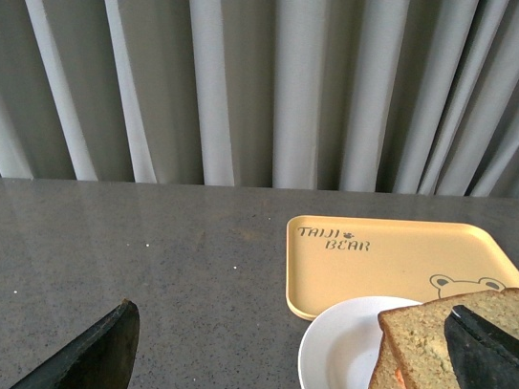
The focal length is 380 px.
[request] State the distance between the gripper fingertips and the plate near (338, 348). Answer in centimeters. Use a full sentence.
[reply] Distance from the claw tips to the plate near (338, 348) is estimated at 30.2 centimeters.
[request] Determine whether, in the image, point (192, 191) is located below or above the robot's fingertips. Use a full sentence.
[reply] Point (192, 191) appears above the robot's fingertips in the image.
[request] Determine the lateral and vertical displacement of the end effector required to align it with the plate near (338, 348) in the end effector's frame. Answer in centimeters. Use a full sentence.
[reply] The sideways and vertical offset from the gripper's axis to the plate near (338, 348) is 7.5 centimeters to the right and 21.9 centimeters down.
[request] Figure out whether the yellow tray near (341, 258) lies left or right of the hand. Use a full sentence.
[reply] To line up with the yellow tray near (341, 258), the gripper must shift right.
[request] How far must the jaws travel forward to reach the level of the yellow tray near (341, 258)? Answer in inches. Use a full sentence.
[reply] Moving straight along its axis, the tool tip reaches the level of the yellow tray near (341, 258) after 14.3 inches.
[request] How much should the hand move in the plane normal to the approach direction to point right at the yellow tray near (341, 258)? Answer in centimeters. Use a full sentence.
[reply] The sideways and vertical offset from the gripper's axis to the yellow tray near (341, 258) is 11.2 centimeters to the right and 22.4 centimeters down.
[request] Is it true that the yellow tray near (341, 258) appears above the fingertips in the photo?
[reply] Yes.
